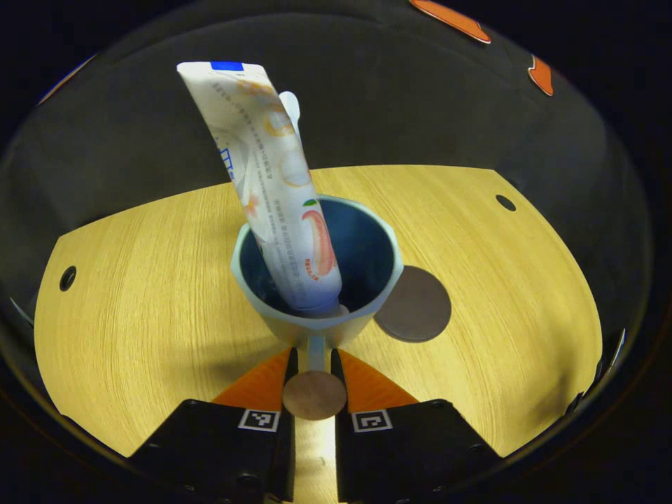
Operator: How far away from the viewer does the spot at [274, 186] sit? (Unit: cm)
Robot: 8.8cm
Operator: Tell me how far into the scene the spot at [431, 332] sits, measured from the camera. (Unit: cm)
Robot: 21.3cm
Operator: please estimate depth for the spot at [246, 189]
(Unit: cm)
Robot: 8.9cm
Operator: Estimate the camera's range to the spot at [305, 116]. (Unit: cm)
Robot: 26.4cm
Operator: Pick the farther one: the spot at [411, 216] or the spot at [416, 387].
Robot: the spot at [411, 216]
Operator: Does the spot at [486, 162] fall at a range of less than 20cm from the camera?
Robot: no
